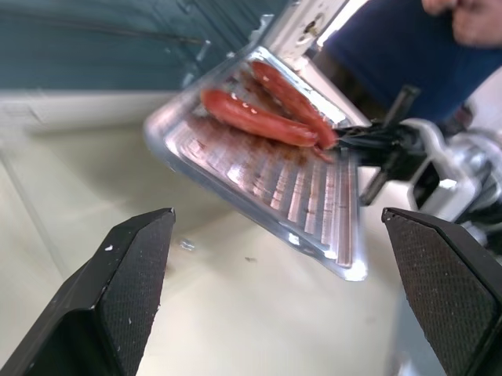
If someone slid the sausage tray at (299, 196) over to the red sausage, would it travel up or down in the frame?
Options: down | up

up

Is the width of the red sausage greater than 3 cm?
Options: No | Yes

No

